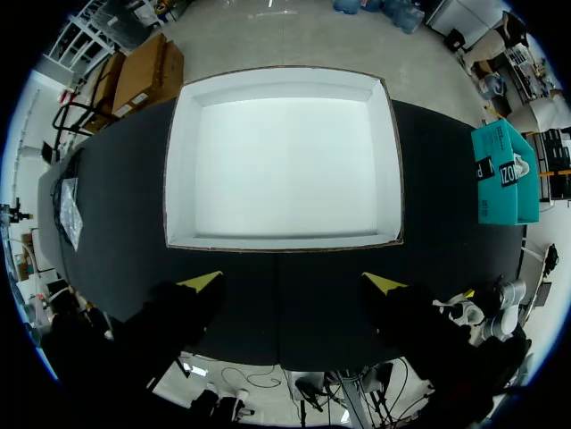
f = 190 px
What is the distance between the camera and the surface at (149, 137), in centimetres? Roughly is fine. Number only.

36

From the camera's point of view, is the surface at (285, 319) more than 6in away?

Yep.

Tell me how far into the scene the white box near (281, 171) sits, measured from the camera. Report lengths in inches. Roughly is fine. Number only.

14

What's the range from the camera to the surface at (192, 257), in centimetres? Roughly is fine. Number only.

36

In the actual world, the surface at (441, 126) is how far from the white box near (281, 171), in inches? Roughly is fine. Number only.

18

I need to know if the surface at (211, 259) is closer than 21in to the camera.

Yep.

